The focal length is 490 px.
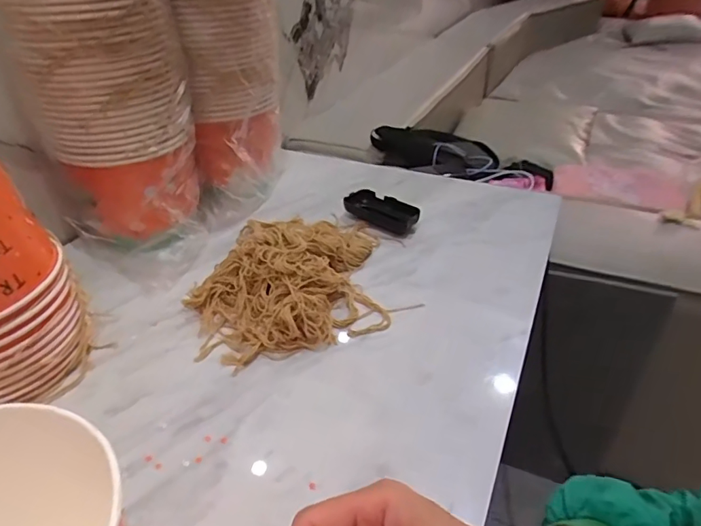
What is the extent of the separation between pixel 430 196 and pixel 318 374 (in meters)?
0.38

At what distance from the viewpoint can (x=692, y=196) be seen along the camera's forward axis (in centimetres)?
107.0

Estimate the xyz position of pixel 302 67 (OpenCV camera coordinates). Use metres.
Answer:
(-0.111, -0.453, 1.146)

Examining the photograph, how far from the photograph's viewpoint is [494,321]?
529 millimetres

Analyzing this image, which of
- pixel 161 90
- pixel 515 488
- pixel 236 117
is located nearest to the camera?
pixel 161 90

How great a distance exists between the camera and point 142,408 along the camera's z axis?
44.0 centimetres

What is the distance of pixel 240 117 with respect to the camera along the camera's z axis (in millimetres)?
668

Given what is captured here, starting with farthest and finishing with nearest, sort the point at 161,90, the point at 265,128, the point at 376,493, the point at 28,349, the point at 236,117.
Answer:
1. the point at 265,128
2. the point at 236,117
3. the point at 161,90
4. the point at 28,349
5. the point at 376,493

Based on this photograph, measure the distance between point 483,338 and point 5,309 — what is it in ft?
1.44

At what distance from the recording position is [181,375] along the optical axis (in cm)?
47.3

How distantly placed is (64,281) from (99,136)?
0.17 meters

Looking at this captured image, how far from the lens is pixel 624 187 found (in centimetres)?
105.8

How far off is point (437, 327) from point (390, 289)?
8.0 cm

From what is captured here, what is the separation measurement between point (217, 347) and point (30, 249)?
0.19m

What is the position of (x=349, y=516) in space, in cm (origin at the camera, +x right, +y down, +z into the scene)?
(-0.1, 13.0, 25.5)

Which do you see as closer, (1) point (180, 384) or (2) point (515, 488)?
(1) point (180, 384)

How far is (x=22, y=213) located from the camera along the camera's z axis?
0.43 meters

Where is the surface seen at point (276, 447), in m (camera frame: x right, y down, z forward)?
(-0.062, 0.154, 0.413)

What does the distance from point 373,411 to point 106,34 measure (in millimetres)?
451

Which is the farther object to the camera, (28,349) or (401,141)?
(401,141)

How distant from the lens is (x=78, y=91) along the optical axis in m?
0.51

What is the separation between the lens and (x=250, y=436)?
419 mm

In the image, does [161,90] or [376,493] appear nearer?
[376,493]
